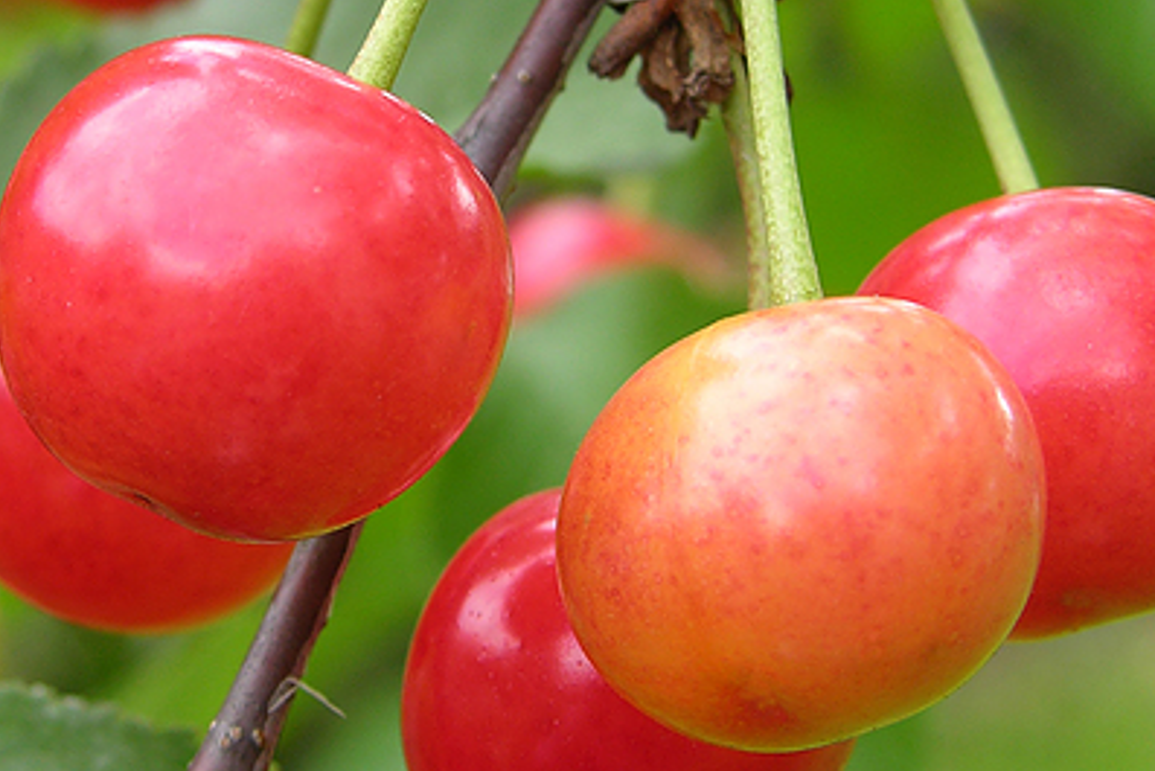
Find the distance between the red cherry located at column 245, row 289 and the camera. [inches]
Relative to the camera, the red cherry located at column 245, row 289 sits at a depth of 4.8 in.
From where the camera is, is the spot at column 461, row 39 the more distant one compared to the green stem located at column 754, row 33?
Yes.
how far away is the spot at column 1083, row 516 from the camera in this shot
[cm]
The spot at column 1083, row 516 is at a depth of 13.1 cm.
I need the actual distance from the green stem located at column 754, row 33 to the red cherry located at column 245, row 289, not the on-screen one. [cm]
The 3D distance between the green stem located at column 754, row 33 and the red cherry located at column 245, row 289 comes to 2.3 cm.
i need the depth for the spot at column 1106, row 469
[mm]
The range from the camera to the spot at column 1106, row 469 is 130 mm.
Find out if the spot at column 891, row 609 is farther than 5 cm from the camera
Yes.
